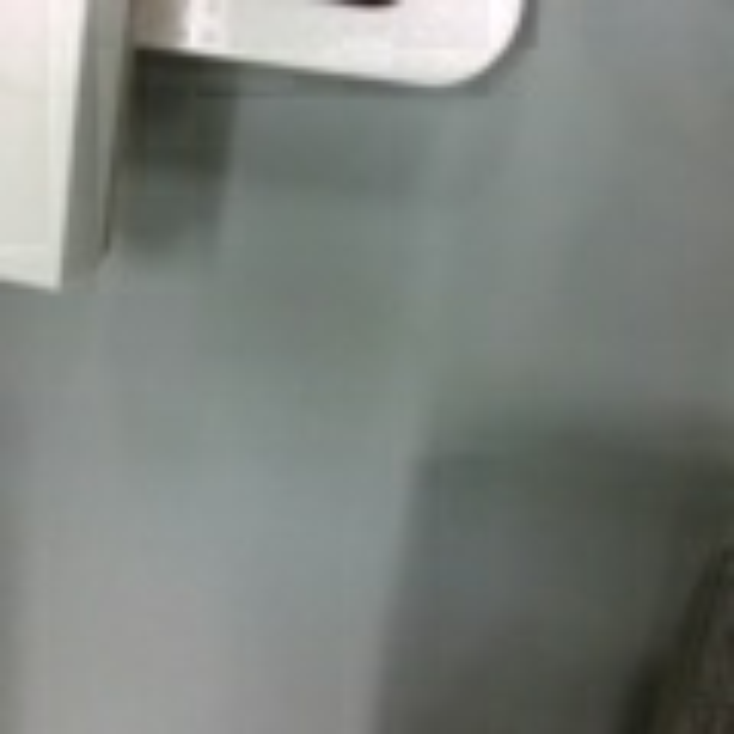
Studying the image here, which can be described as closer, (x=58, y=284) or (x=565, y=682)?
(x=58, y=284)

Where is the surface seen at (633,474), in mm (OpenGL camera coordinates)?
(70, -23, -275)

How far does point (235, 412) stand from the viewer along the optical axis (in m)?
0.267

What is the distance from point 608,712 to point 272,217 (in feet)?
0.625

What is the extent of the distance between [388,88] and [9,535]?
0.564ft

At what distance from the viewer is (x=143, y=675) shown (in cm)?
29.8

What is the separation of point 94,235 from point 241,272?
66mm

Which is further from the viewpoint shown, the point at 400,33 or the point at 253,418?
the point at 253,418

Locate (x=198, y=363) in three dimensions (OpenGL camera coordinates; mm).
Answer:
(-56, 9, -262)

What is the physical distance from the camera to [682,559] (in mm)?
284

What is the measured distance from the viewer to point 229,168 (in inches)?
9.64

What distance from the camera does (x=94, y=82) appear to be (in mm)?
175

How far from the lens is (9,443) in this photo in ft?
0.890

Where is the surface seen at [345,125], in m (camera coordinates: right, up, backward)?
(-0.013, 0.070, -0.241)

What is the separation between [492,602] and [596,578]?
3.3 cm

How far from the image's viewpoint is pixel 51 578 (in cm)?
28.7

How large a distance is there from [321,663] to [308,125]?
0.166 m

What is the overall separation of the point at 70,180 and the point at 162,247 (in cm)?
7.8

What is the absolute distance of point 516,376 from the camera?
264 millimetres

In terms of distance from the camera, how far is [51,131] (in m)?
0.169
